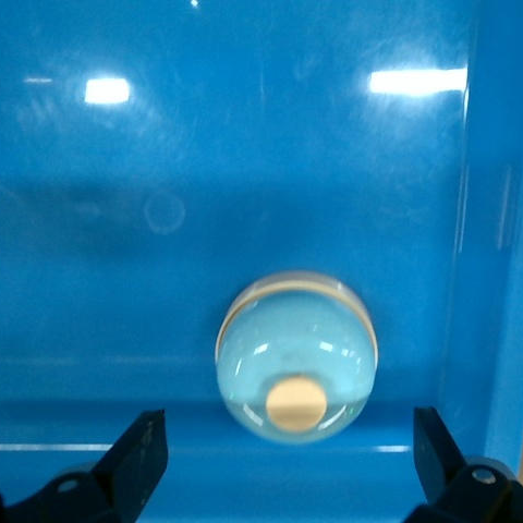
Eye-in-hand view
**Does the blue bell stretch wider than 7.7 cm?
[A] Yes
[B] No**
B

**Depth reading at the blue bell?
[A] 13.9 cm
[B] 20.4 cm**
A

